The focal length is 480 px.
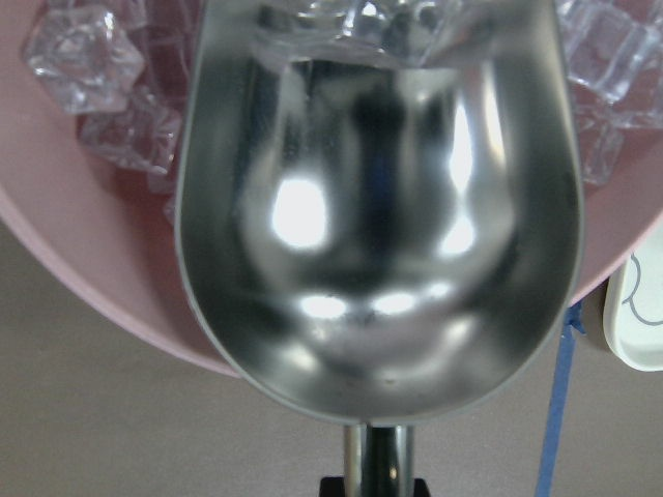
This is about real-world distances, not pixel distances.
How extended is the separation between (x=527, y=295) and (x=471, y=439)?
150 millimetres

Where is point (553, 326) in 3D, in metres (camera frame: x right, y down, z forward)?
(0.061, 0.022, 0.132)

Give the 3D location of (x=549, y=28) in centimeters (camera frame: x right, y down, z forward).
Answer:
(6.3, -6.3, 13.8)

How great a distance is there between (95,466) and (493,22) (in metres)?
0.234

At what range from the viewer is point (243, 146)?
134mm

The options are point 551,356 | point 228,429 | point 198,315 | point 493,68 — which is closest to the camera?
point 198,315

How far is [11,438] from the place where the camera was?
0.200 meters

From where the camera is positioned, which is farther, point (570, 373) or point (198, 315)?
point (570, 373)

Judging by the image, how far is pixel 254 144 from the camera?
136mm

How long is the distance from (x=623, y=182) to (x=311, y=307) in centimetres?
11.2

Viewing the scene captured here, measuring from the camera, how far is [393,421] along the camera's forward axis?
0.116m

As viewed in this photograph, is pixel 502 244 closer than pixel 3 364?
Yes

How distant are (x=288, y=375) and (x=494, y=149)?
8.9 cm

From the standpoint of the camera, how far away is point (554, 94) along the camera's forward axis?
0.140 meters

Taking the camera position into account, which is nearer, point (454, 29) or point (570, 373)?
point (454, 29)

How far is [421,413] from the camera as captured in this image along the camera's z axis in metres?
0.120

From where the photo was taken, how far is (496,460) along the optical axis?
26.6cm

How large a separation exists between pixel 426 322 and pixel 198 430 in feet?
0.447

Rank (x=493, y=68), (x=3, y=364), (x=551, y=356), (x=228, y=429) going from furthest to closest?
(x=551, y=356), (x=228, y=429), (x=3, y=364), (x=493, y=68)

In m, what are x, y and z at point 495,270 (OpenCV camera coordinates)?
(0.048, 0.007, 0.140)

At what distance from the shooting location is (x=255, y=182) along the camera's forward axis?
136 millimetres

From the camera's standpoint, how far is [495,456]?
0.265 metres

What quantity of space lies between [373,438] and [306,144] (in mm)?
82
